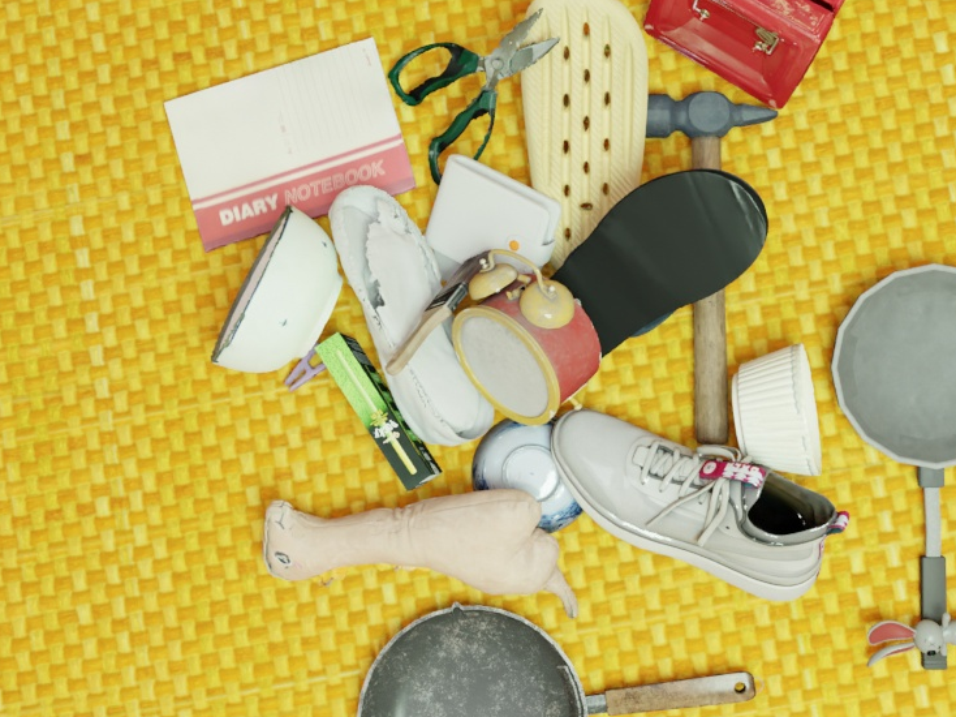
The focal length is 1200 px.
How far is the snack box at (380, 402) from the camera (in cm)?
106.3
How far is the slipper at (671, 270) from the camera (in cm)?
103.2
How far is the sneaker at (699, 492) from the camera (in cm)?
101.2
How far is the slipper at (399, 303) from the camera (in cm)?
106.3
